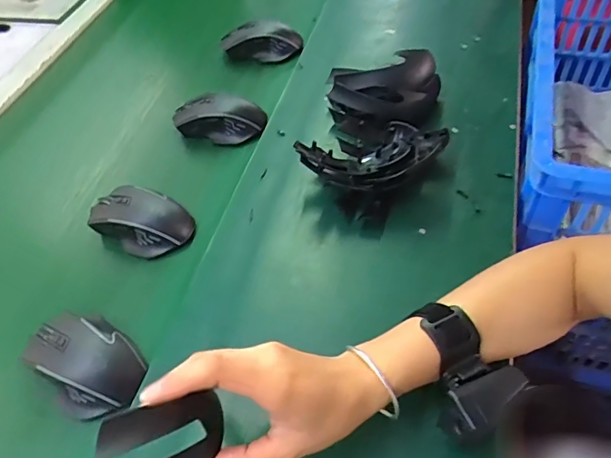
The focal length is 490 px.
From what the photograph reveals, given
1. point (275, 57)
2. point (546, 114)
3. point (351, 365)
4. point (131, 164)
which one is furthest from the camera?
point (275, 57)

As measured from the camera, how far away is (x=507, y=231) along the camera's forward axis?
1.596 ft

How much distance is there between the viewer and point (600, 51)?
78.1cm

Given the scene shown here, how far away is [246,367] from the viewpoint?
0.28 meters

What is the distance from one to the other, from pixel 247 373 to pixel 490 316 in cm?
19.5

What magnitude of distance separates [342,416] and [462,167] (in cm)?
32.0

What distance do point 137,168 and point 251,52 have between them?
26.6 cm

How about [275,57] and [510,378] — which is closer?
[510,378]

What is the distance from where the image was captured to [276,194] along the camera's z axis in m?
0.55

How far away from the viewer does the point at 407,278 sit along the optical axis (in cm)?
48.2

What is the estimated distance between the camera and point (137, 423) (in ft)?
0.89

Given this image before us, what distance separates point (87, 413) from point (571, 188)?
48.0 cm

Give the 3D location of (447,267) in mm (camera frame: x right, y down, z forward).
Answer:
(140, 38, 482)

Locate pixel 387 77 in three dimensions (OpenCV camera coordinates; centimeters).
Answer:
(9.3, -17.2, 55.4)

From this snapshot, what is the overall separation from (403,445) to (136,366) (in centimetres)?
23.3

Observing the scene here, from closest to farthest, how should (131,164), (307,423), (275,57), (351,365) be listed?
(307,423)
(351,365)
(131,164)
(275,57)

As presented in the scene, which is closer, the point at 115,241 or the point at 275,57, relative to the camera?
the point at 115,241

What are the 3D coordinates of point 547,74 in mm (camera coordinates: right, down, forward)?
(262, -168, 529)

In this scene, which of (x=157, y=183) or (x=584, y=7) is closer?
(x=157, y=183)

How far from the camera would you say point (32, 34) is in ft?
2.76

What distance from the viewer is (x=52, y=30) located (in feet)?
2.75

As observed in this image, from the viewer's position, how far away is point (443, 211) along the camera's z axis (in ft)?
1.65

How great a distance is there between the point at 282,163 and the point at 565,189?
0.966 ft
